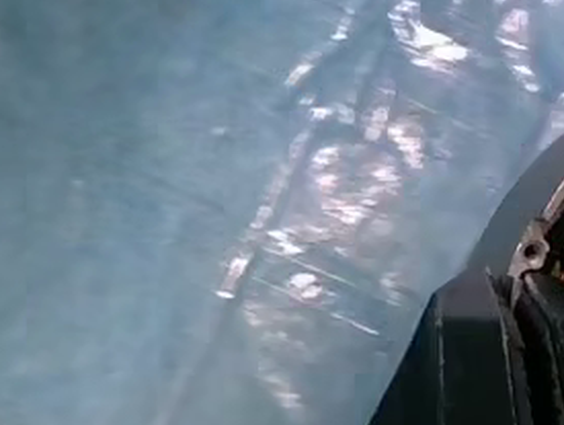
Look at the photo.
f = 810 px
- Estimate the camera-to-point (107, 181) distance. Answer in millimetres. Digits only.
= 155
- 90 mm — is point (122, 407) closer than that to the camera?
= nope
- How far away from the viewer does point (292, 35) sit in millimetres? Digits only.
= 159
